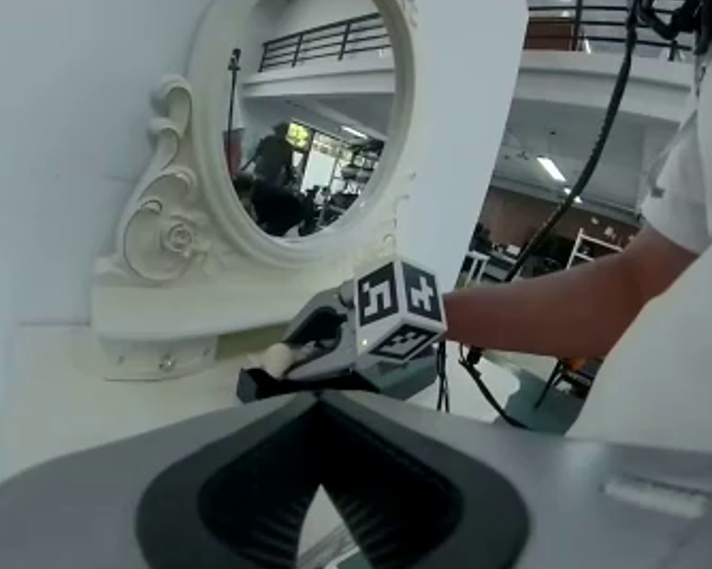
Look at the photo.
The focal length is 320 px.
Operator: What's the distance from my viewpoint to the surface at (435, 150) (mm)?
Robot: 980
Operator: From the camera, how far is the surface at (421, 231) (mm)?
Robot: 1102
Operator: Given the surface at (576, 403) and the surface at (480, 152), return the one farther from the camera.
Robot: surface at (576, 403)
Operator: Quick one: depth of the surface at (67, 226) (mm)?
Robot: 388
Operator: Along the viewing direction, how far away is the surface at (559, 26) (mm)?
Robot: 2705
